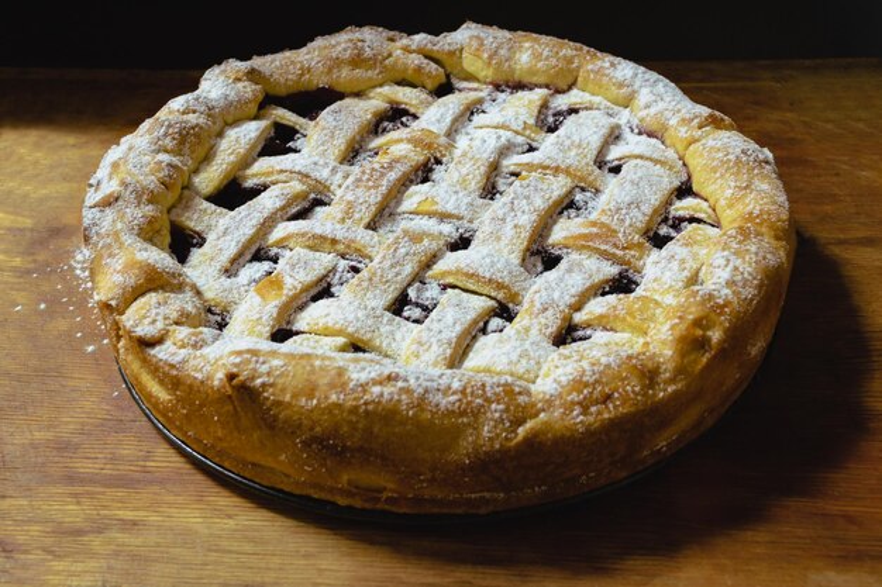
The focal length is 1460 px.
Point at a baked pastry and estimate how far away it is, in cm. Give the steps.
Position in the image: (438, 266)
Edges: (95, 266), (788, 272)
Size in the image = √((788 − 95)² + (272 − 266)²) = 693 px
Real size ≈ 27.4 cm
Distance from the camera = focal length × real size ÷ size in the image = 1460 × 27.4 ÷ 693 = 57.7 cm
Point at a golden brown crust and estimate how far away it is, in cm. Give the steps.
Position in the image: (410, 407)
Edges: (95, 294), (777, 311)
Size in the image = √((777 − 95)² + (311 − 294)²) = 682 px
Real size ≈ 24.7 cm
Distance from the camera = focal length × real size ÷ size in the image = 1460 × 24.7 ÷ 682 = 52.9 cm
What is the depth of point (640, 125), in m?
0.669
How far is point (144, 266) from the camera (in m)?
0.569
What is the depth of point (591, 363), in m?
0.520
